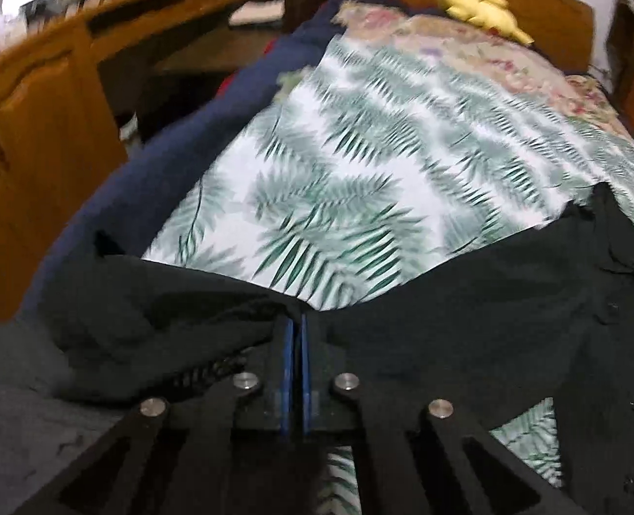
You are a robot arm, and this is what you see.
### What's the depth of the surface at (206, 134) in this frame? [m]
0.351 meters

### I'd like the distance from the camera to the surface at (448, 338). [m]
0.165 meters

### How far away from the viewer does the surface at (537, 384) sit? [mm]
160 millimeters

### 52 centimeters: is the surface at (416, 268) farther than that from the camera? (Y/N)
N

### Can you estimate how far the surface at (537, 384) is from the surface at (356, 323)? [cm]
15.0 centimeters

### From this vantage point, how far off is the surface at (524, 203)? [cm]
31.6 centimeters

